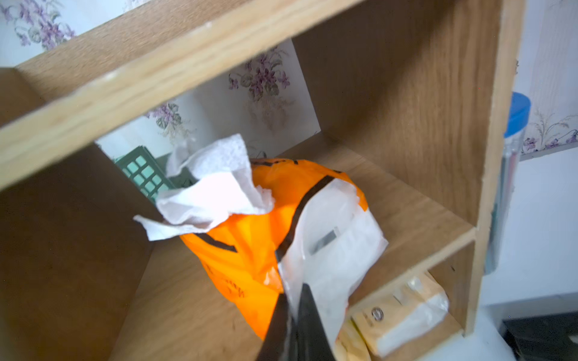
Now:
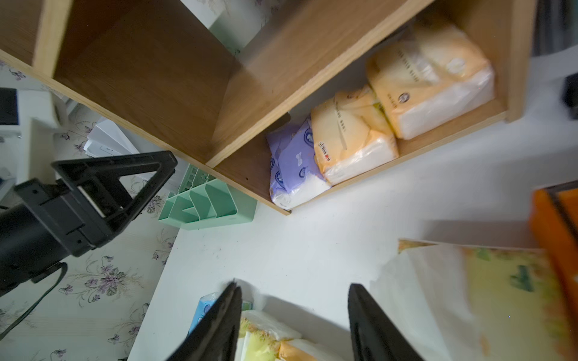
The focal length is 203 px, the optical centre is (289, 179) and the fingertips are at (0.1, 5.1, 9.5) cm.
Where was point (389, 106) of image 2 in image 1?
[365, 324]
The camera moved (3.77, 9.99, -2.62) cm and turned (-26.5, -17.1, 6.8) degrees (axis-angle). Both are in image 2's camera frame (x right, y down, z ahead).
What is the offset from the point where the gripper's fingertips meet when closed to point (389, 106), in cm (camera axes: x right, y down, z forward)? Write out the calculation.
Match in image 1: (365, 324)
Lens distortion: small, but non-square pixels can throw off triangulation
Estimated depth ≈ 22.9 cm
Right of the camera ≈ 11.4 cm
Down from the camera ≈ -7.8 cm
Offset = (right, down, depth) - fingertips = (11.4, -7.8, 22.9) - (0.1, 5.1, 9.5) = (11.3, -12.9, 13.4) cm
Between the fingers? no
